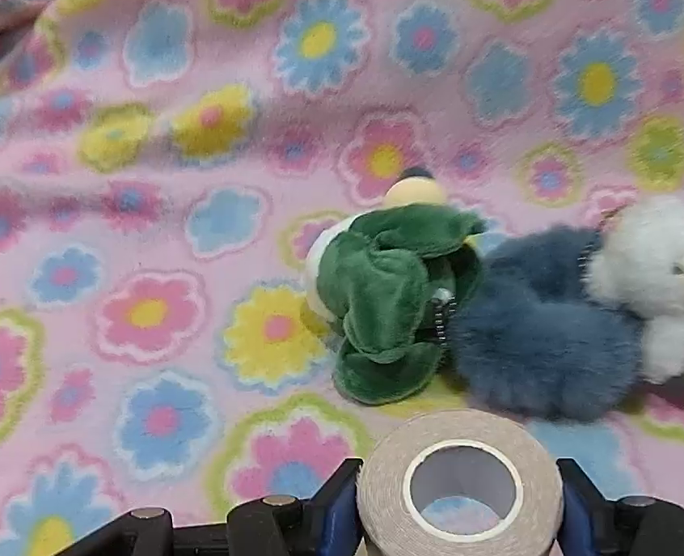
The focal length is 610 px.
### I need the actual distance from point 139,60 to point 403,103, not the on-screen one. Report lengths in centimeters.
19.3 centimeters

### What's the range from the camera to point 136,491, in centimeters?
22.3 centimeters

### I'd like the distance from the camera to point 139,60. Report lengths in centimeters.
39.8 centimeters

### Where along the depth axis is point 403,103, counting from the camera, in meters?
0.383 meters

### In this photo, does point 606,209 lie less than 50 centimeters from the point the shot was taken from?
yes

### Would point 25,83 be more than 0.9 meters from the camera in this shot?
no

